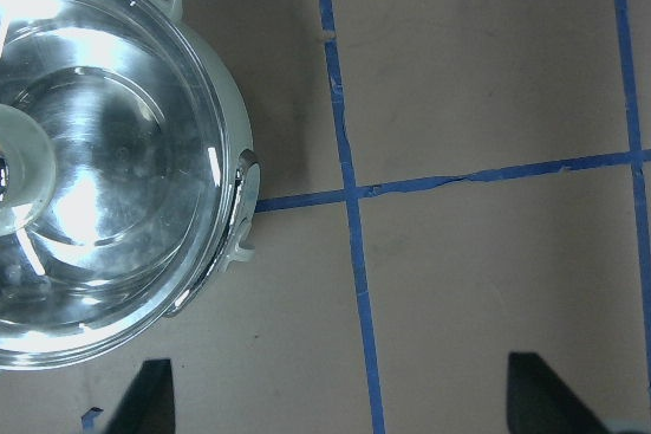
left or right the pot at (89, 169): left
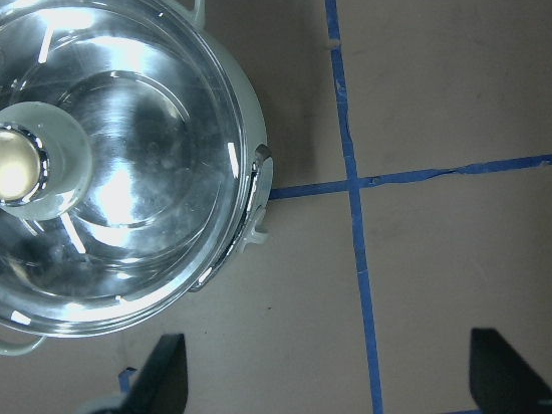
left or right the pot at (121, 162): left
